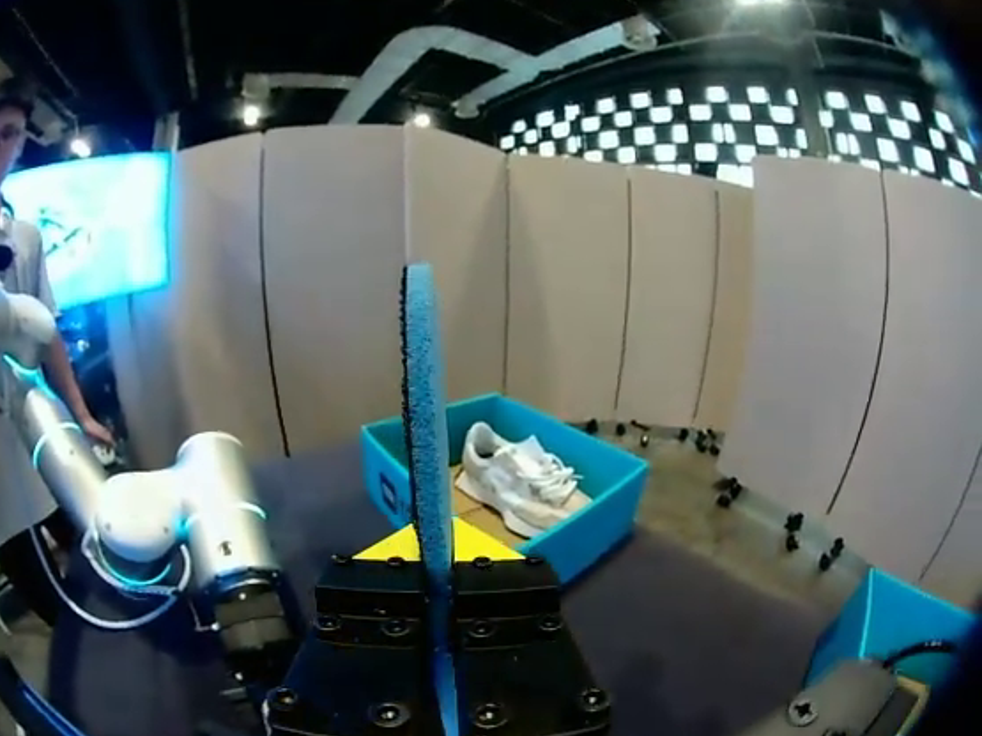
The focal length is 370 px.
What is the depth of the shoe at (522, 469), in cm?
61.3
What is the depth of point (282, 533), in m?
0.55
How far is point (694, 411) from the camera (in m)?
2.22
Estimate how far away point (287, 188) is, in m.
1.45
